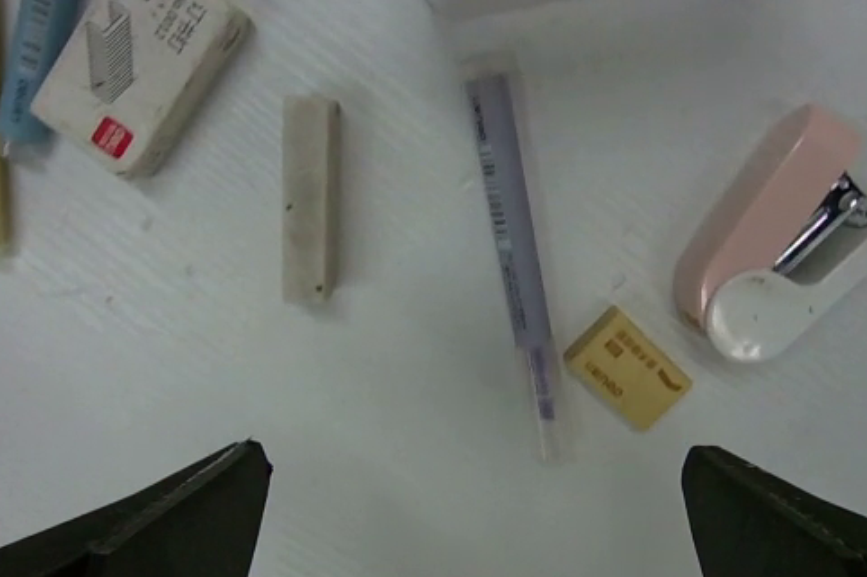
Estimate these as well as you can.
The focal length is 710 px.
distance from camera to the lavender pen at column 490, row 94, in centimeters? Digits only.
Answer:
19
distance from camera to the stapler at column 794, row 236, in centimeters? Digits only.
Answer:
18
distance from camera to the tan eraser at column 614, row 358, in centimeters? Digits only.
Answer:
21
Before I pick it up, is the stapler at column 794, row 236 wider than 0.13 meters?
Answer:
no
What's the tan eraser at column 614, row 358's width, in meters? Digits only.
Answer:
0.02
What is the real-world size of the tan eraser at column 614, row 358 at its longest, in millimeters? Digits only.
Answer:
34
